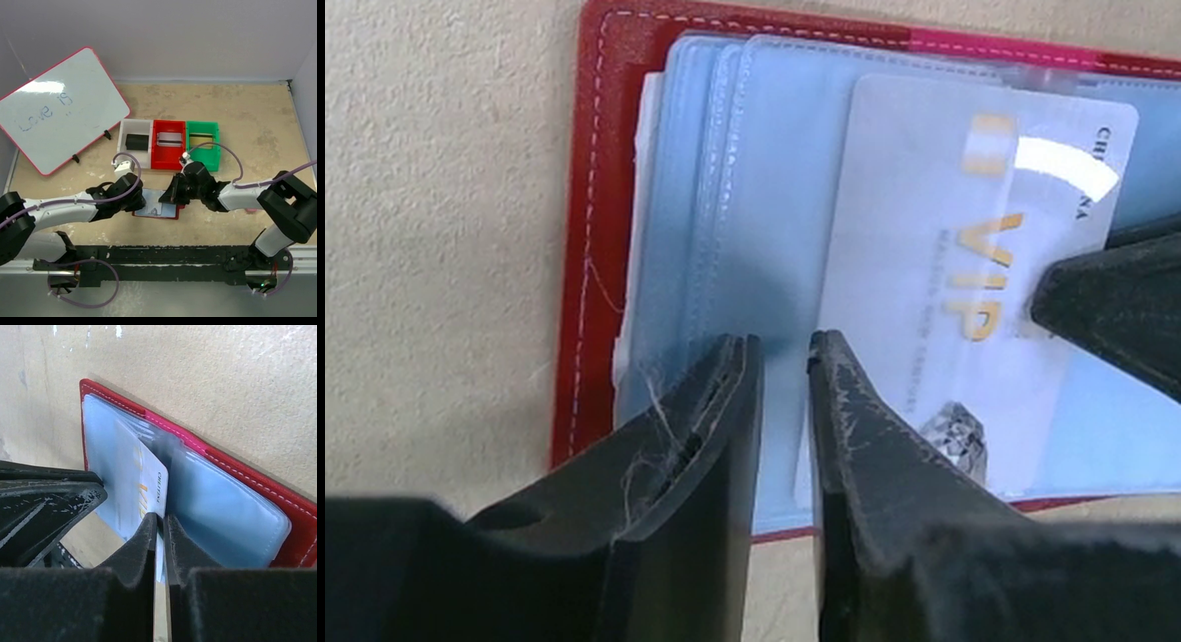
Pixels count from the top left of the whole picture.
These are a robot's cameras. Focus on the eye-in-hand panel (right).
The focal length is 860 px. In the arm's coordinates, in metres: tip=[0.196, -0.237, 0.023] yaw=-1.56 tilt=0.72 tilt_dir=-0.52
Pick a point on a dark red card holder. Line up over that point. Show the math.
Dark red card holder: pixel (601, 221)
Spot straight below the gripper: (769, 340)
Offset right in the image ≈ -0.027 m
Offset up in the image ≈ 0.022 m
Image right, in the arm's axes = (cos(yaw), sin(yaw)) = (cos(-1.56), sin(-1.56)) = (0.011, -1.000)
Image up, in the arm's axes = (-sin(yaw), cos(yaw)) = (1.000, 0.011)
Move = offset right × image right + offset up × image up = -0.027 × (0.011, -1.000) + 0.022 × (1.000, 0.011) = (0.022, 0.027) m
Goal = tip + move = (0.196, -0.237) + (0.022, 0.027) = (0.218, -0.210) m
Length of the move = √(0.022² + 0.027²) = 0.035 m
Lined up to begin with (within 0.02 m)? 0.035 ≥ 0.02, so no
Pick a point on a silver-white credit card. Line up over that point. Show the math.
Silver-white credit card: pixel (946, 281)
Spot straight below the gripper: (769, 340)
Offset right in the image ≈ 0.034 m
Offset up in the image ≈ 0.008 m
Image right, in the arm's axes = (cos(yaw), sin(yaw)) = (cos(-1.56), sin(-1.56)) = (0.011, -1.000)
Image up, in the arm's axes = (-sin(yaw), cos(yaw)) = (1.000, 0.011)
Move = offset right × image right + offset up × image up = 0.034 × (0.011, -1.000) + 0.008 × (1.000, 0.011) = (0.008, -0.034) m
Goal = tip + move = (0.196, -0.237) + (0.008, -0.034) = (0.204, -0.271) m
Length of the move = √(0.008² + (-0.034)²) = 0.035 m
Lined up to begin with (within 0.02 m)? 0.035 ≥ 0.02, so no
